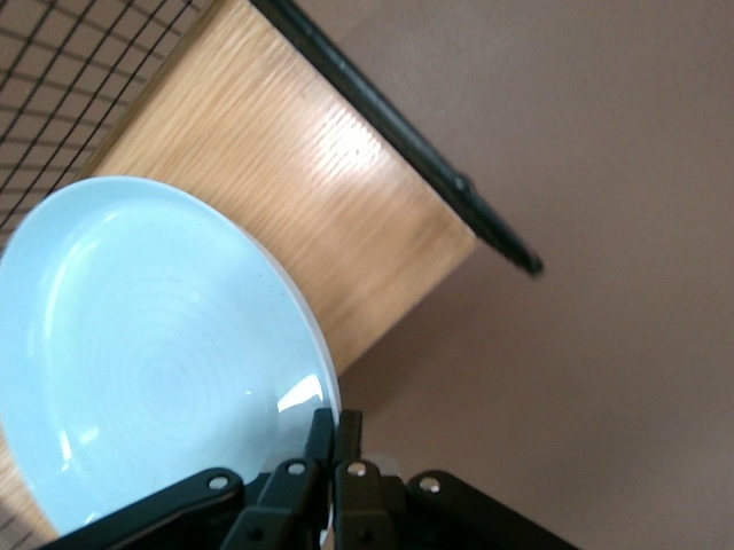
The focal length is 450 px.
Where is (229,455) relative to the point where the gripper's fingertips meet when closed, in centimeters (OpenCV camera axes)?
(-4.8, 1.6, 2.3)

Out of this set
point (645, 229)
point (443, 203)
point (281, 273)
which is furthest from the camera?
point (645, 229)

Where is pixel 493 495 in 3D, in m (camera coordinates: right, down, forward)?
(0.110, 0.195, 0.392)

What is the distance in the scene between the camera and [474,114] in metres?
0.329

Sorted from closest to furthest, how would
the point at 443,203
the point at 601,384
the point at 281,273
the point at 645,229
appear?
the point at 281,273 < the point at 443,203 < the point at 645,229 < the point at 601,384

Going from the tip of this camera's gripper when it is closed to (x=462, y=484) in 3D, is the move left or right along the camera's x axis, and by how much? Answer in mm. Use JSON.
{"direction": "right", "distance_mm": 34}

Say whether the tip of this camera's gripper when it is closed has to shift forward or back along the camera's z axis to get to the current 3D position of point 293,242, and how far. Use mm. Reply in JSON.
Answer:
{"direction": "forward", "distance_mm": 27}

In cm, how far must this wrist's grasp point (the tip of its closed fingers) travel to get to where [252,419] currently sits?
4.1

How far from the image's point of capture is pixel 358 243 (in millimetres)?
189

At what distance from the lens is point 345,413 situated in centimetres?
15.4

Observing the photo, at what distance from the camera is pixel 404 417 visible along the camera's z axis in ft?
1.263

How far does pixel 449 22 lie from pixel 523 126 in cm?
9.3

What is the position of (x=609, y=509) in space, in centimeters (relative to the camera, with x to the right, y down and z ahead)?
(21.0, 20.4, 38.4)

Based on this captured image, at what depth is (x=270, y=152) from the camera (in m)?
0.184

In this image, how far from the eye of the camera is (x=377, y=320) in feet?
0.641

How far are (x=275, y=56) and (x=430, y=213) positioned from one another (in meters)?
0.087

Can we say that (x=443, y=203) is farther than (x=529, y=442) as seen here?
No

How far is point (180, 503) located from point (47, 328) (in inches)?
5.44

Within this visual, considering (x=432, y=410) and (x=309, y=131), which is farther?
(x=432, y=410)

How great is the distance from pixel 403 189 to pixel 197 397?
122 millimetres

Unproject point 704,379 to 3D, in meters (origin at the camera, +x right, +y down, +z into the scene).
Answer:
(0.269, 0.083, 0.353)

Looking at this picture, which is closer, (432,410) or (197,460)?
(197,460)

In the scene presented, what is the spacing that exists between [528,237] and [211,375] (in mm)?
258

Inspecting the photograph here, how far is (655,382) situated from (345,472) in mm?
341

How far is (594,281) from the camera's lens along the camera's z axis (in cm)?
34.6

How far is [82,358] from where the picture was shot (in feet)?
0.647

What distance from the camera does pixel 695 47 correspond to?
30.6 centimetres
